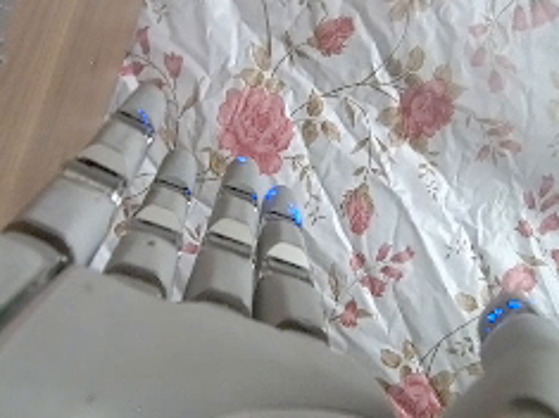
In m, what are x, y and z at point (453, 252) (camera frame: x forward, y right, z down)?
(0.552, 0.177, 0.040)

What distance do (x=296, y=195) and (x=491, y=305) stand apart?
21.5cm

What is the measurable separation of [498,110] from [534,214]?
111 millimetres

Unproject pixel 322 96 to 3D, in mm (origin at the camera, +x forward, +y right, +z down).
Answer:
(537, 43, -107)

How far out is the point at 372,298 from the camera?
1.783 feet

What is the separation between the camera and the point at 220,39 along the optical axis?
0.517m

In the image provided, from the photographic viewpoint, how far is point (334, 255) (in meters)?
0.537

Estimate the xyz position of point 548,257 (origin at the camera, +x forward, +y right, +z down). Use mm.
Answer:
(570, 282, 46)

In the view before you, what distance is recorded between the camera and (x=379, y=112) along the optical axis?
0.543m

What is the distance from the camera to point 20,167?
0.337 m

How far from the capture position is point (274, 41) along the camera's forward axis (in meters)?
0.527

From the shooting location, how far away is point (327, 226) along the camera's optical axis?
1.753ft

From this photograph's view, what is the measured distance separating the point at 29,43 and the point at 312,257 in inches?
12.83

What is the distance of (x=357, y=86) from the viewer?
536mm

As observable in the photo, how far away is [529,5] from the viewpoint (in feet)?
1.757

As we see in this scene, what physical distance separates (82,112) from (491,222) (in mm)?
413
